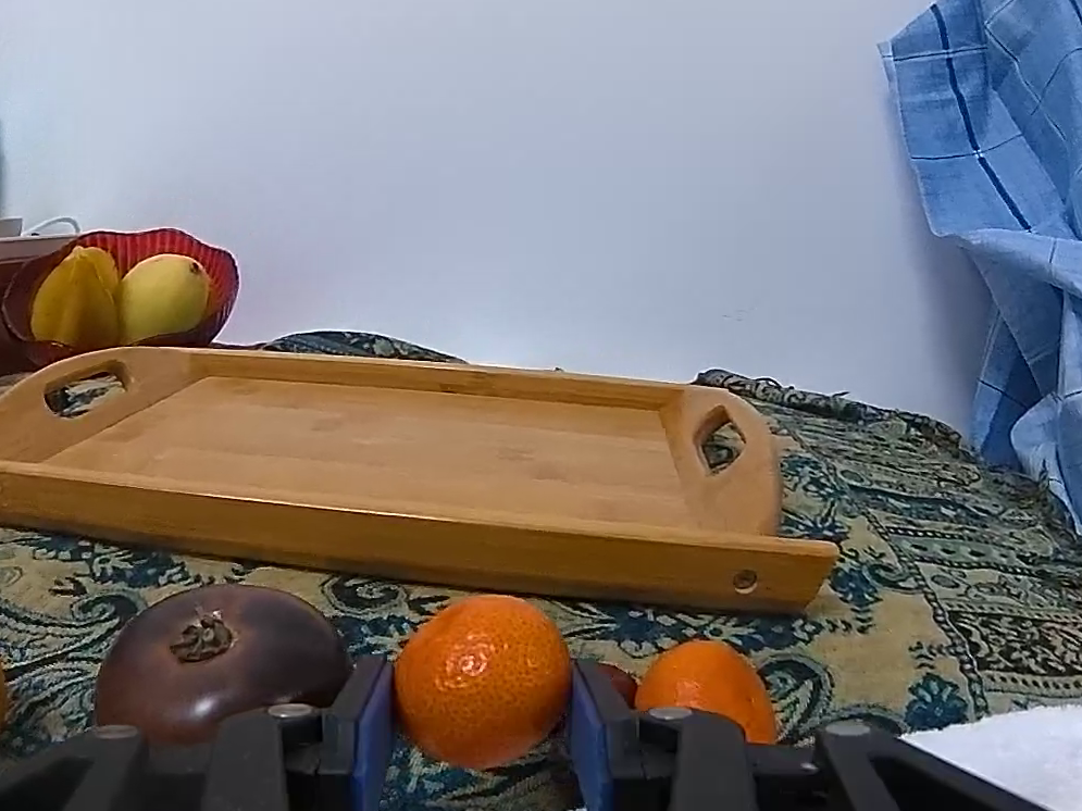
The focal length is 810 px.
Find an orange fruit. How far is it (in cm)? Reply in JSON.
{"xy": [482, 675], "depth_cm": 13.2}
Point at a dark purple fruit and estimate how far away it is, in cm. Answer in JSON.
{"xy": [210, 656], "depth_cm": 17.6}
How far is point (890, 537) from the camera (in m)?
0.345
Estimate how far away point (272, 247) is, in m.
0.852
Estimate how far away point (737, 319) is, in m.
0.798
